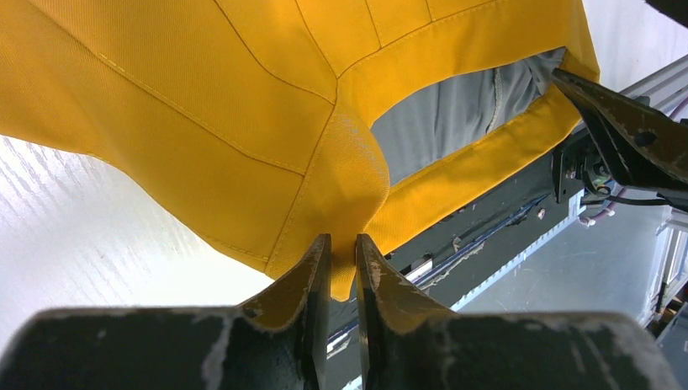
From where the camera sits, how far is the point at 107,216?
17.7cm

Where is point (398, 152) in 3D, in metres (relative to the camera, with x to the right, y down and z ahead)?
(0.039, -0.030, 0.258)

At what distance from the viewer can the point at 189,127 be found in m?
0.148

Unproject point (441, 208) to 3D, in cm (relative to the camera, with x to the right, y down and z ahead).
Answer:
(7.3, 1.0, 26.9)

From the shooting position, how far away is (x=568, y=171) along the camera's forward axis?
0.394m

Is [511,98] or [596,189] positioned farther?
[596,189]

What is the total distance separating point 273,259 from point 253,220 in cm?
1.9

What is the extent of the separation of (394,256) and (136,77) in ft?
0.716

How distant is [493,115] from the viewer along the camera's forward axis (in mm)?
290

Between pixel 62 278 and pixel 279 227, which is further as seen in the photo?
pixel 62 278

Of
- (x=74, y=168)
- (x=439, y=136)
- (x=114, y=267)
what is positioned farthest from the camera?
(x=439, y=136)

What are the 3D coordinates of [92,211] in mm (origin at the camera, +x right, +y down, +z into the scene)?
(-120, 8, 173)

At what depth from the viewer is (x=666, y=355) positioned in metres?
0.852

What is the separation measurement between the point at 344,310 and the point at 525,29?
9.18 inches

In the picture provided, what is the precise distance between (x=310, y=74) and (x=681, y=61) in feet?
1.973

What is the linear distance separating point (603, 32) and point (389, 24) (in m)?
0.299

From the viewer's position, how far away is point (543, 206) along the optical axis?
396mm

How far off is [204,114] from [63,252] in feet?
0.325

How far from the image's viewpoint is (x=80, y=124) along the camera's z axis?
14.3 cm

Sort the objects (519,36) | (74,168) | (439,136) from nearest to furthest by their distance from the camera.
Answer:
1. (74,168)
2. (519,36)
3. (439,136)

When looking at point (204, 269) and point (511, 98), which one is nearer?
point (204, 269)

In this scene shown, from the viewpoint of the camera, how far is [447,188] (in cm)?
27.4

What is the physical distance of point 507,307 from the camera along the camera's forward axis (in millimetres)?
417
